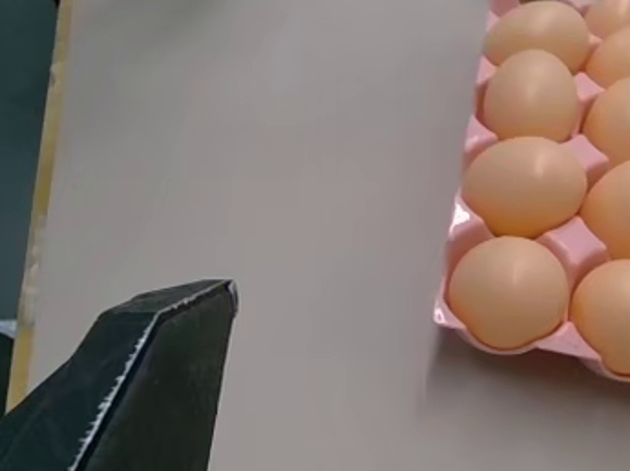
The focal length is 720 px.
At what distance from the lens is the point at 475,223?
260mm

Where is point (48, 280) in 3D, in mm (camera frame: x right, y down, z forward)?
(-95, 16, 276)

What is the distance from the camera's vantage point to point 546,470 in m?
0.225

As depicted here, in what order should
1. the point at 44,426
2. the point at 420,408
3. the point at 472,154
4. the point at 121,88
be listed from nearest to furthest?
the point at 44,426 → the point at 420,408 → the point at 472,154 → the point at 121,88

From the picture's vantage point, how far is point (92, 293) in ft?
0.897

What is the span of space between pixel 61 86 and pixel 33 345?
14.4 cm

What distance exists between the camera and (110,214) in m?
0.299

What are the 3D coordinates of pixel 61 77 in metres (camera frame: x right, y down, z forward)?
(-0.116, -0.073, 0.358)

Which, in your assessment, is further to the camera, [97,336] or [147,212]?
[147,212]

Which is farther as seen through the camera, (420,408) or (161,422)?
(420,408)

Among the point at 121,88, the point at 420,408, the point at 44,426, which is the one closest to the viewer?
the point at 44,426

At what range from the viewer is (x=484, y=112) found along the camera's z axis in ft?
0.995

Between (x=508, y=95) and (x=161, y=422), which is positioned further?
(x=508, y=95)

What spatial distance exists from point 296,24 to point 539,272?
22.3cm

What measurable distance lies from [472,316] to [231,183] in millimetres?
127

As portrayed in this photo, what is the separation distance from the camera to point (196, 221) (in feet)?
0.976

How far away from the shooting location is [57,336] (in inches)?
10.23

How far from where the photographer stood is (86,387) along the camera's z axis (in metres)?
0.067

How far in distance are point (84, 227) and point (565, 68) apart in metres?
0.207

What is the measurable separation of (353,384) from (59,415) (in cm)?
18.8

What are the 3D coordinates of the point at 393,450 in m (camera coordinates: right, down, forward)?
(0.025, 0.069, 0.230)

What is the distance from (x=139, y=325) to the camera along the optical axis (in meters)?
0.076
